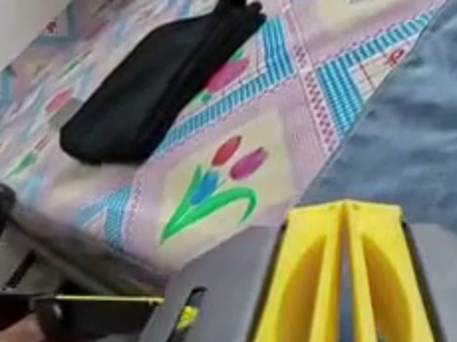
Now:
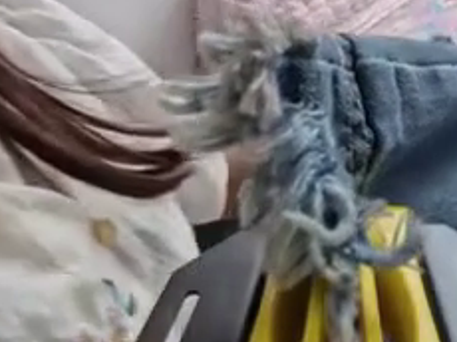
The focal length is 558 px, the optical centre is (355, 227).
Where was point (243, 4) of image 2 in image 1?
out of view
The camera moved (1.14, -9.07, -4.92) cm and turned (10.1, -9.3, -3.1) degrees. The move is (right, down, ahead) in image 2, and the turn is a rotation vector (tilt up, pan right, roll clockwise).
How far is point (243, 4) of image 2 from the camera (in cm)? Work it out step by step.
Same point in image 1: out of view, so can't triangulate
Depth by eye ≈ 209.7 cm
